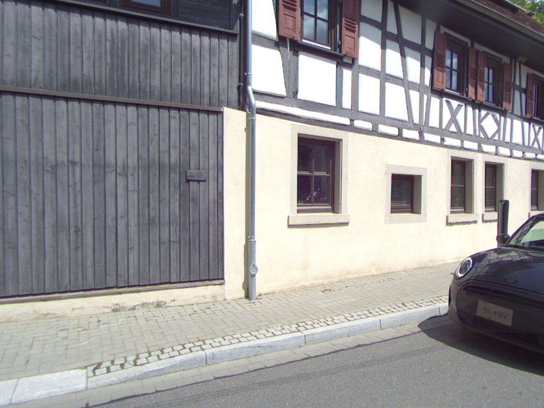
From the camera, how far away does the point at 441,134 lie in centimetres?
823

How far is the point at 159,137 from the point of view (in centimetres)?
486

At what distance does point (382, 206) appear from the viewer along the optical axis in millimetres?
6893

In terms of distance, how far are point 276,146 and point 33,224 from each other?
3.21m

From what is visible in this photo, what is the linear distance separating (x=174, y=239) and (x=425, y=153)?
5322 millimetres

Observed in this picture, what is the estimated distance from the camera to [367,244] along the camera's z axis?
6706 millimetres

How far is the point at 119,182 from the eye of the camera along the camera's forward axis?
4.67 meters

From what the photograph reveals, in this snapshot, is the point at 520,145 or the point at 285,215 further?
the point at 520,145

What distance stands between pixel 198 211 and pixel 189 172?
0.50m

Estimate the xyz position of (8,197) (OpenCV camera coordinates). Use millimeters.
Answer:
(-2908, -68, 4258)

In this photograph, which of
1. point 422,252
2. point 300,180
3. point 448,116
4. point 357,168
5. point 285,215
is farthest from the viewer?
point 300,180

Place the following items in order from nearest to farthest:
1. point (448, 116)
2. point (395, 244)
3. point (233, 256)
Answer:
point (233, 256) → point (395, 244) → point (448, 116)

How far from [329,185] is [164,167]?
9.24ft

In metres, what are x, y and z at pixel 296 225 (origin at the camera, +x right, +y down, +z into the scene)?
(0.39, 0.33, 5.86)

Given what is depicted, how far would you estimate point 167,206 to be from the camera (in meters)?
4.91

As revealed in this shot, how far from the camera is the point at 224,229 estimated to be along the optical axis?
519 centimetres

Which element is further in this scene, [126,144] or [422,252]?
[422,252]

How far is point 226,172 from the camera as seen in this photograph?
5.17 meters

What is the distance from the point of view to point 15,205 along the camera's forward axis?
14.0 ft

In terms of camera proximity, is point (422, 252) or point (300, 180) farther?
point (300, 180)

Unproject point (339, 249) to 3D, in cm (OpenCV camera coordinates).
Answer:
(114, 74, 635)

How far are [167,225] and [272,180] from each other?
1638 millimetres

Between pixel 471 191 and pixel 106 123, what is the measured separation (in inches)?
310
